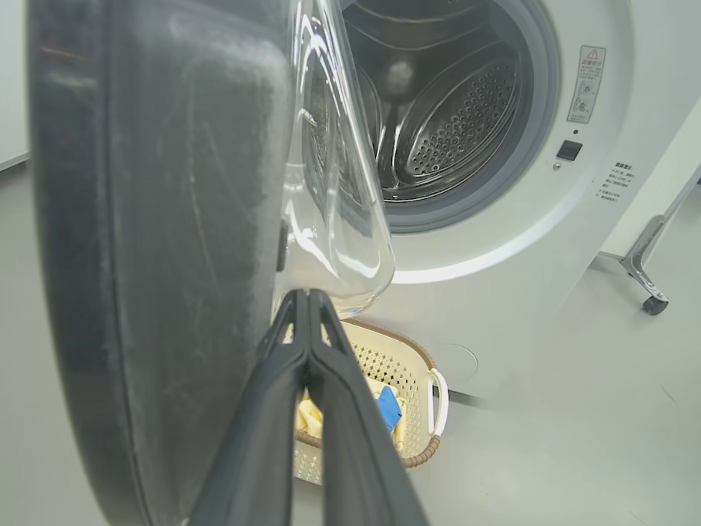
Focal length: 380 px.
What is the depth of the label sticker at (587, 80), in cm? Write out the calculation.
Physical size ≈ 7.8 cm
Edges: (579, 121), (594, 47)
Apparent size = √((594 - 579)² + (121 - 47)²) = 76 px
Distance = focal length × physical size / apparent size = 380 × 7.8 / 76 = 39.0 cm
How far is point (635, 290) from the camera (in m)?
1.154
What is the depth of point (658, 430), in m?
0.715
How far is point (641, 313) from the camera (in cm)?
104.9
